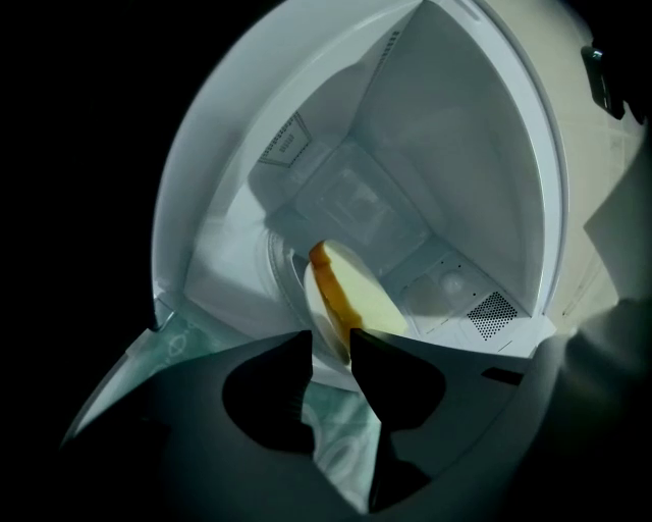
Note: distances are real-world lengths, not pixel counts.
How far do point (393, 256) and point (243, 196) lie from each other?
0.32 meters

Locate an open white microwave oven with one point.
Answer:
[437,133]

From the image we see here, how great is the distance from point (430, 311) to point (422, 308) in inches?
0.66

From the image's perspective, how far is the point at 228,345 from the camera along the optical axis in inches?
3.27

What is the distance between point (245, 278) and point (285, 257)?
57 millimetres

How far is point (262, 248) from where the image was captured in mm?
144

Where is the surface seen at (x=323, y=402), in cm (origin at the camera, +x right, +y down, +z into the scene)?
(-0.5, 14.5, 12.2)

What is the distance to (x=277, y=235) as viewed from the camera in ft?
0.57

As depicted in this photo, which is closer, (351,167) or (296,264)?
(296,264)

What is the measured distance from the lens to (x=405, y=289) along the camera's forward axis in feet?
0.94

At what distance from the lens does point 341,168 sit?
258 millimetres

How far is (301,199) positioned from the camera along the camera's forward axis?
280 millimetres

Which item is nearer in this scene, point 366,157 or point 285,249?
point 285,249

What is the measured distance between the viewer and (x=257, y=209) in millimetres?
145

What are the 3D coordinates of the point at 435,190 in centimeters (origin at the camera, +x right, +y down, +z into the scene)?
(15.2, -9.7, 18.3)

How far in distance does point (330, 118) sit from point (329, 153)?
0.11 m

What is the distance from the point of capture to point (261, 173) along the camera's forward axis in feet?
0.45

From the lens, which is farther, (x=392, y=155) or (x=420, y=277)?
(x=420, y=277)
